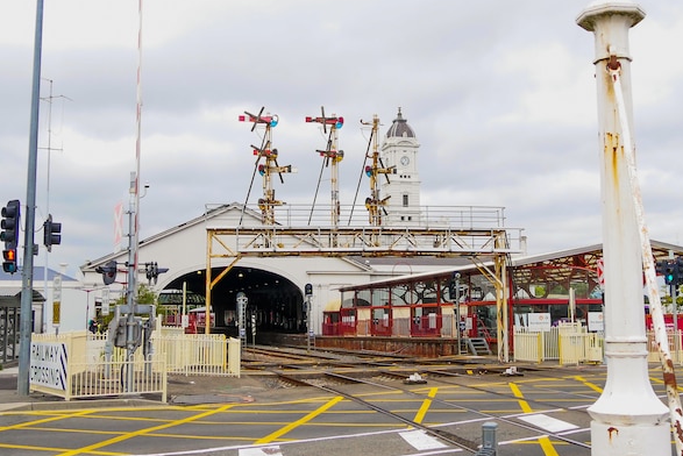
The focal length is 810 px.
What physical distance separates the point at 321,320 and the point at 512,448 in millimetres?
51948

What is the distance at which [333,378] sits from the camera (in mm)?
24655

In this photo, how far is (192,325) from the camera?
5328 centimetres

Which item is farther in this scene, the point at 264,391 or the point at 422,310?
the point at 422,310

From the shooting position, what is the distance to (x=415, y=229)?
34967 mm

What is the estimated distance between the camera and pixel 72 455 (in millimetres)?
11584

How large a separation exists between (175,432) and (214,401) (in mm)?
4903

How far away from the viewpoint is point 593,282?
4673 centimetres

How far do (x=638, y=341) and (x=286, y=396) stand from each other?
1670 centimetres

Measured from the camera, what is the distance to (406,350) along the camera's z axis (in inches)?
1632

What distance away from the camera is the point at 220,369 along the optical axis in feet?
83.3

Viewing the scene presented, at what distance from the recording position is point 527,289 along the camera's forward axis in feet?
159

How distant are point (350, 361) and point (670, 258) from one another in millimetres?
13706

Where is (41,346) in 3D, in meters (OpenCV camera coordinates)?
(-7.04, 2.77, 19.23)

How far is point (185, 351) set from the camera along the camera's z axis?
25.5 meters

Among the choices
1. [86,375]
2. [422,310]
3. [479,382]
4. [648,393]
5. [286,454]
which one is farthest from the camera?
[422,310]

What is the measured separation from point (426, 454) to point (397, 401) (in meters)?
6.72

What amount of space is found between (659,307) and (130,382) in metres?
16.8

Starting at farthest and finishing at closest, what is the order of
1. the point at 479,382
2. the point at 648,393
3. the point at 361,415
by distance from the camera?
the point at 479,382 > the point at 361,415 > the point at 648,393

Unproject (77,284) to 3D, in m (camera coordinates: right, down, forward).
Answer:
(-19.50, 4.17, 60.37)

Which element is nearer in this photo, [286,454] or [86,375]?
[286,454]

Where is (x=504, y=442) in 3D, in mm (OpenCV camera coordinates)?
(2428, 3198, 12044)

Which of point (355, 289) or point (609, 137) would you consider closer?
point (609, 137)
